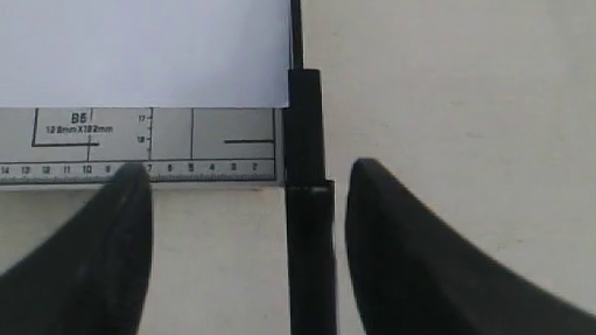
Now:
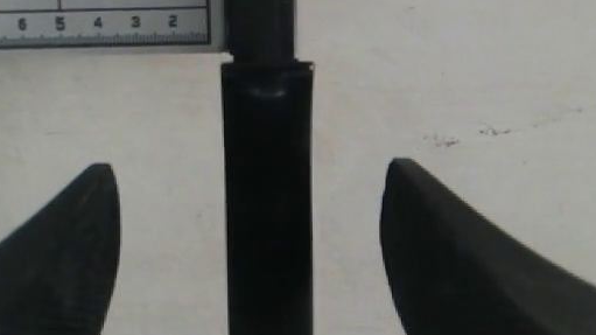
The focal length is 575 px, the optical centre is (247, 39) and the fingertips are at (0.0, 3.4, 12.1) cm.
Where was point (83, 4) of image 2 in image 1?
[204, 156]
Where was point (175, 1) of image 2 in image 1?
[256, 155]
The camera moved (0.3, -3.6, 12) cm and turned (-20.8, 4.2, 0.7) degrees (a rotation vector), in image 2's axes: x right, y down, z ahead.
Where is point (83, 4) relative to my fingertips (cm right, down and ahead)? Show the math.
Same point in image 1: (204, 156)
Lens distortion: small
With the camera's turn undone = (204, 156) rotated by (20.8, -4.2, -0.7) degrees = (161, -54)
Parallax in x = 161 - 83 = 78 px
Pixels from centre = 161 - 247 = -86 px
Depth = (focal length * move right - pixels from centre * move ahead) / parallax = (575 * 0.3 - (-86) * 12) / 78 = (172.5 - (-1032)) / 78 = 1204.5 / 78 = 15.4 cm
Right of the camera = (x - centre x) * depth / focal length = (83 - 247) * 15.4 / 575 = -4.4 cm
Down from the camera = (y - centre y) * depth / focal length = (4 - 39) * 15.4 / 575 = -0.9 cm
From the fingertips = (right, down, depth) - fingertips = (-4.4, -0.9, 15.4) - (0.0, 3.4, 12.1) = (-4.4, -4.3, 3.3) cm
Between the fingers? no
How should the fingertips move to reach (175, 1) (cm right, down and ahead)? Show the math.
Same point in image 1: (256, 155)
Lens distortion: small
With the camera's turn undone = (256, 155) rotated by (20.8, -4.2, -0.7) degrees = (214, -56)
Parallax in y = -56 - 1 = -57 px
Pixels from centre = -56 - 39 = -95 px
Depth = (focal length * move down - pixels from centre * move ahead) / parallax = (575 * (-3.6) - (-95) * 12) / (-57) = (-2070 - (-1140)) / (-57) = -930 / (-57) = 16.3 cm
Right of the camera = (x - centre x) * depth / focal length = (175 - 247) * 16.3 / 575 = -2.0 cm
Down from the camera = (y - centre y) * depth / focal length = (1 - 39) * 16.3 / 575 = -1.1 cm
From the fingertips = (right, down, depth) - fingertips = (-2.0, -1.1, 16.3) - (0.0, 3.4, 12.1) = (-2.0, -4.5, 4.2) cm
Between the fingers? no
